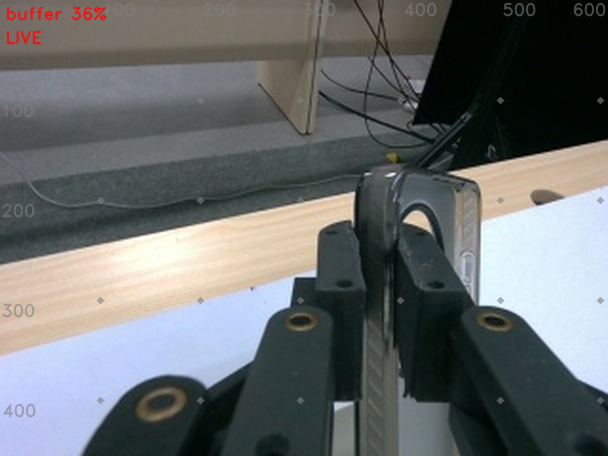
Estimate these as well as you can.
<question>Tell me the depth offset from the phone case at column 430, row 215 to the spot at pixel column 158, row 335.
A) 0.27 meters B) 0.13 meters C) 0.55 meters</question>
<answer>B</answer>
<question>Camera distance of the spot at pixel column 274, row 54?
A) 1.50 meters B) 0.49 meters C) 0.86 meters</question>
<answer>A</answer>
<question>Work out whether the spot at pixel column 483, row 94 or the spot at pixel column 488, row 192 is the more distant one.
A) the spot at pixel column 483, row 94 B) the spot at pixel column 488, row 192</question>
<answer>A</answer>
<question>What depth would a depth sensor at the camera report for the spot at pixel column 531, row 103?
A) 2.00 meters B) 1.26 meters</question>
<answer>B</answer>
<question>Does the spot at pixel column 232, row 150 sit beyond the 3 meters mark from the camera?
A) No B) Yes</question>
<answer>A</answer>
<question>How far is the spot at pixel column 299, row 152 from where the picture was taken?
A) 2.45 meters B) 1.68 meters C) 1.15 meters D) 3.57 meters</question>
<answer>B</answer>
